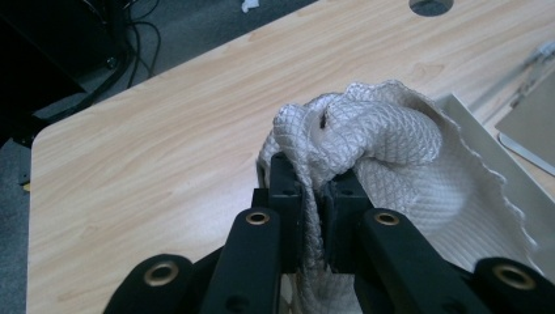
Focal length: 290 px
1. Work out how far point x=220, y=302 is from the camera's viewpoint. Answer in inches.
1.9 in.
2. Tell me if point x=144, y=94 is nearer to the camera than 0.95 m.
Yes.
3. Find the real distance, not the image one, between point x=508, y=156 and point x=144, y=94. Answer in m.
0.415 m.
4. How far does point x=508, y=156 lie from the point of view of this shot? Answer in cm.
25.0 cm.
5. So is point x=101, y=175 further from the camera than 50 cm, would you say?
No.
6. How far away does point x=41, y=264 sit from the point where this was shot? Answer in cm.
31.0 cm.
